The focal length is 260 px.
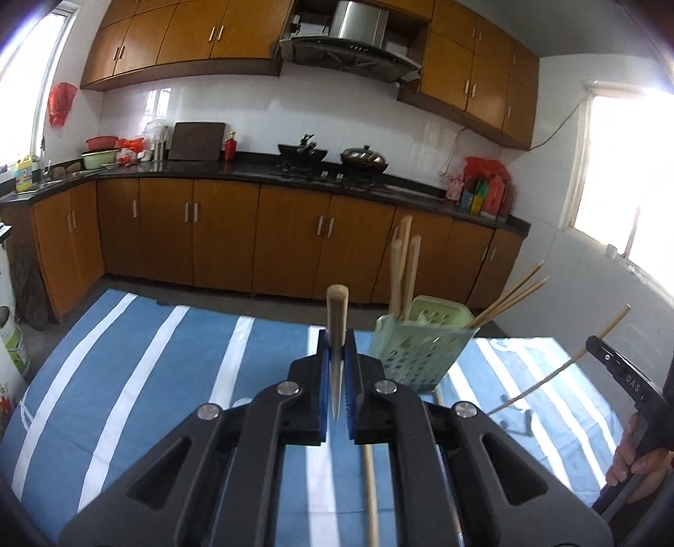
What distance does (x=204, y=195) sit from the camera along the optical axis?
3.935 feet

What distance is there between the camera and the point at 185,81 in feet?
4.156

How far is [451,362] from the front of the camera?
0.340 meters

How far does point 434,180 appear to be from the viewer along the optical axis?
1900mm

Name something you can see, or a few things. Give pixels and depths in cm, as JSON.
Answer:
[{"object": "green perforated utensil holder", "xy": [415, 351], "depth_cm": 32.2}, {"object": "stove", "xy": [333, 168], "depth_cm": 161.0}, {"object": "blue striped tablecloth", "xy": [169, 370], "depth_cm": 29.8}]

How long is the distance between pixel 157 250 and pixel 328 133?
138.4 centimetres

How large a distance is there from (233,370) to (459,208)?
180.5 centimetres

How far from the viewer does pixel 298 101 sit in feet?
4.939

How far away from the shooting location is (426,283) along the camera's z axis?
1667mm

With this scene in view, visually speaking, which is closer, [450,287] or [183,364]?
[183,364]

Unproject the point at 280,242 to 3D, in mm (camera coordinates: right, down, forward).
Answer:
(-309, -176, 1398)

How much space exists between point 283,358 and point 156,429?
227mm

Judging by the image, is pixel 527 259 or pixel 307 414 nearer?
pixel 307 414

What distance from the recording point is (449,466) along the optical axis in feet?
0.183

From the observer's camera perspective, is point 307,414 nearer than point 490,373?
Yes

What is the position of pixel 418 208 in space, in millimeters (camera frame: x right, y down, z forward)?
(477, -384, 1413)

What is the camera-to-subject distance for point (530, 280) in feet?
5.050

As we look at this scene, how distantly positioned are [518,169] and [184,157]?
261.9cm
